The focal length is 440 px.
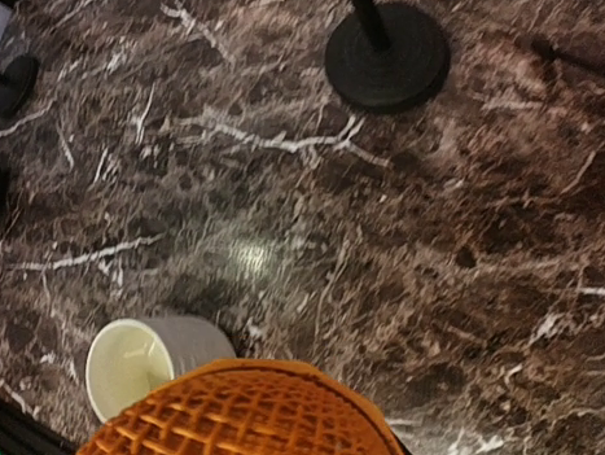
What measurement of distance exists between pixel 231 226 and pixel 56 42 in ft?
1.54

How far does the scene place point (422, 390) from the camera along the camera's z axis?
0.30 metres

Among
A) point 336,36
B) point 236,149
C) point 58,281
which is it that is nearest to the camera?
point 336,36

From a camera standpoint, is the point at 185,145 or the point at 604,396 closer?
the point at 604,396

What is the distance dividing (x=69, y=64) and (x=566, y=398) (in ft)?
2.26

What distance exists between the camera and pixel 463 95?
0.33m

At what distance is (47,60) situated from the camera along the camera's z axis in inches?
22.58

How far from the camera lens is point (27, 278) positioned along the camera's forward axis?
48.2cm

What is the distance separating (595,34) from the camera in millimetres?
295

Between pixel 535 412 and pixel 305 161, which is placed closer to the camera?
pixel 535 412

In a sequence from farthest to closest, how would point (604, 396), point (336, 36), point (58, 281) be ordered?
1. point (58, 281)
2. point (336, 36)
3. point (604, 396)

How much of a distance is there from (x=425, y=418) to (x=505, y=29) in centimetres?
31.4

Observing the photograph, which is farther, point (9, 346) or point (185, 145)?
point (9, 346)

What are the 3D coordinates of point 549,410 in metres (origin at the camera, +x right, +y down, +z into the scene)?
(0.176, 0.126, 0.262)

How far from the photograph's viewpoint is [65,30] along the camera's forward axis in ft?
1.88

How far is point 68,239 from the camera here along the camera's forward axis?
0.47m

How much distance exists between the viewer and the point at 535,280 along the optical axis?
28.6 centimetres

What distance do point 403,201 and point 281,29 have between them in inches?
8.46

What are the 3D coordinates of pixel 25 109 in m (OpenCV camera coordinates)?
(-0.419, -0.181, 0.568)

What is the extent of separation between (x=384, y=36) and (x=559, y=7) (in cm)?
16.6

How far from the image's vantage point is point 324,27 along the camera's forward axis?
393 millimetres

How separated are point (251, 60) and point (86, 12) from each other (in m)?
0.35

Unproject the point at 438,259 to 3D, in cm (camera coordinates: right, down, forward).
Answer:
(10.0, 2.4, 31.5)
